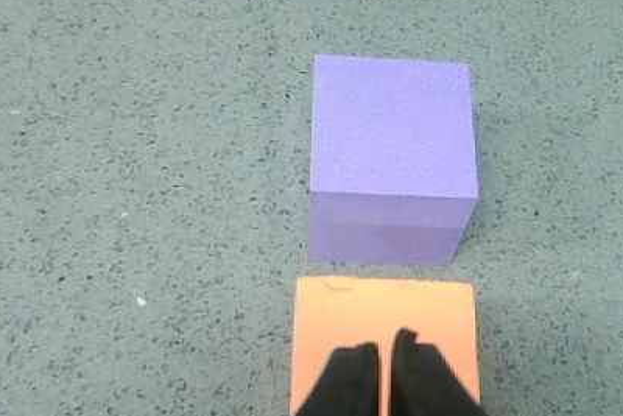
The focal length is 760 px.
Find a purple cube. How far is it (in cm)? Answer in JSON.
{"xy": [394, 186], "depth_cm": 27.2}
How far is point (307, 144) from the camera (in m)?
0.348
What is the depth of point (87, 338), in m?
0.297
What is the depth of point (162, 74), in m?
0.359
